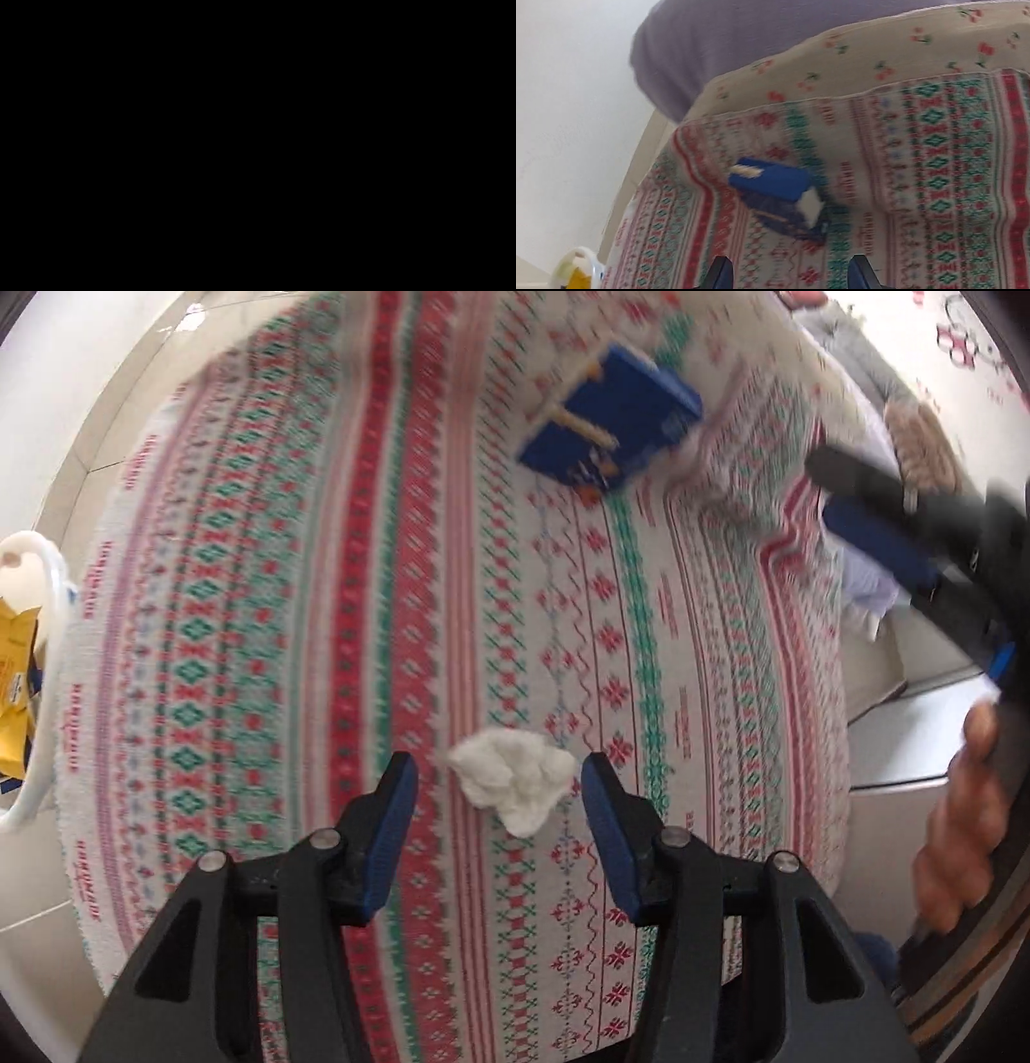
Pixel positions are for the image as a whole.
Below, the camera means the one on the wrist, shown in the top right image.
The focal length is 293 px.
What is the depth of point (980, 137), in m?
0.16
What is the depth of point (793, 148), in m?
0.21
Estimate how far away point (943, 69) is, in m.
0.15
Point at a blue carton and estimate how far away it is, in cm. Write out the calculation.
Pixel: (776, 199)
Opposite edges: (736, 190), (823, 208)
Size in the image = √((823 − 736)² + (208 − 190)²) = 89 px
Real size ≈ 6.2 cm
Distance from the camera = focal length × real size ÷ size in the image = 293 × 6.2 ÷ 89 = 20.4 cm
